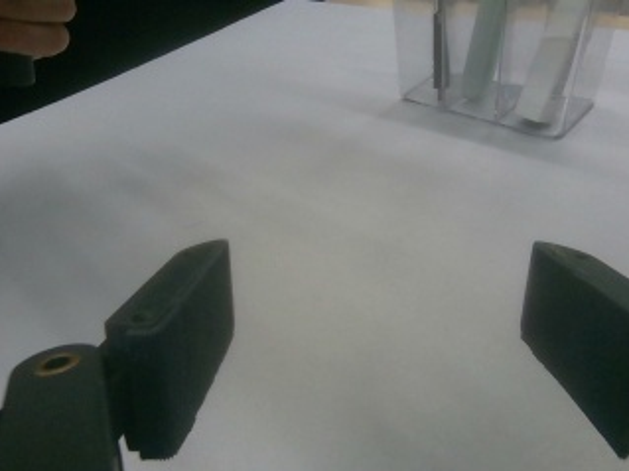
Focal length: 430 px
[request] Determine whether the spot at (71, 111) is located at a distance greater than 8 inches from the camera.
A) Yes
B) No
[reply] A)
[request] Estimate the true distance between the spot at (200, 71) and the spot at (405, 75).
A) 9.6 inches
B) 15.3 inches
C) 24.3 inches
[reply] A)
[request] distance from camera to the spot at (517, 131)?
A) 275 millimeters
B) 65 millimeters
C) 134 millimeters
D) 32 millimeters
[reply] A)
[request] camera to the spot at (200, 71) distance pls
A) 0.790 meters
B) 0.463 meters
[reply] B)
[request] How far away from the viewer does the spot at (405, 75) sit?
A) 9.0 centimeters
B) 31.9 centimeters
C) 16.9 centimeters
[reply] B)
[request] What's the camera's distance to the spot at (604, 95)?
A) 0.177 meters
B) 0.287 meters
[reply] B)
